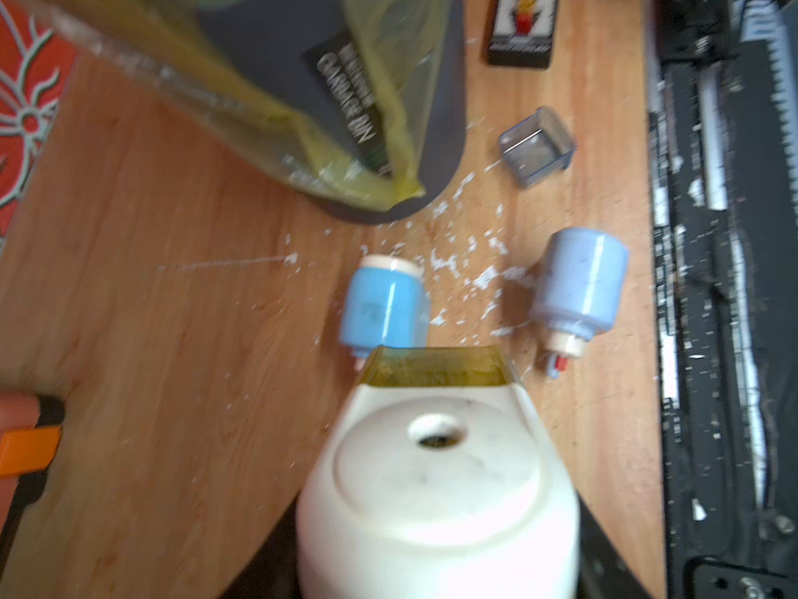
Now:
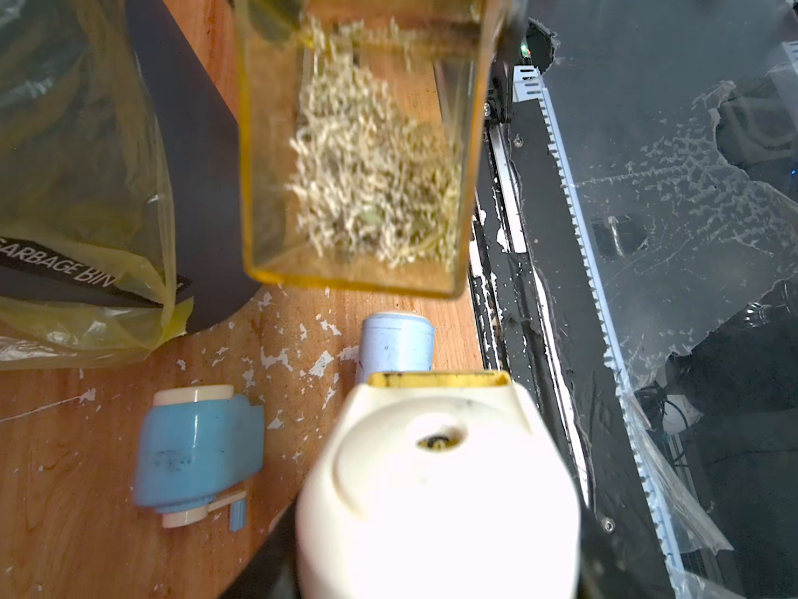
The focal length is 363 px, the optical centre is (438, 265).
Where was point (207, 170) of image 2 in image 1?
[449, 53]
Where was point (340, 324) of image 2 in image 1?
[508, 244]
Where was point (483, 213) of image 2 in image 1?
[678, 160]
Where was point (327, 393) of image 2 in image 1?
[487, 305]
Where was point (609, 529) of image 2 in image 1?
[784, 529]
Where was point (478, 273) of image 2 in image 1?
[661, 223]
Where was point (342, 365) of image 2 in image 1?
[506, 283]
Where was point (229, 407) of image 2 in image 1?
[416, 285]
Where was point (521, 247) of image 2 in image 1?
[720, 204]
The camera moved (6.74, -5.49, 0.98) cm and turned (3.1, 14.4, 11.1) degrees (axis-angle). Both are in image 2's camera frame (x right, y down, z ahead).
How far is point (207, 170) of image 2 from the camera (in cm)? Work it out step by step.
Same point in image 1: (449, 53)
Lens distortion: small, but non-square pixels can throw off triangulation
Estimated depth: about 22.4 cm
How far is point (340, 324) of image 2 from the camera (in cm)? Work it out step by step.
Same point in image 1: (508, 244)
Lens distortion: small
Corrected for the turn = (508, 244) rotated by (-3.1, -14.4, -11.1) degrees = (413, 260)
Shift in x = 413 - 340 = 73 px
Pixels from centre = 413 - 438 = -25 px
Depth = (focal length * move right - pixels from centre * move ahead) / shift = (363 * 6.74 - (-25) * 0.98) / 73 = (2446.62 - (-24.5)) / 73 = 2471.12 / 73 = 33.9 cm
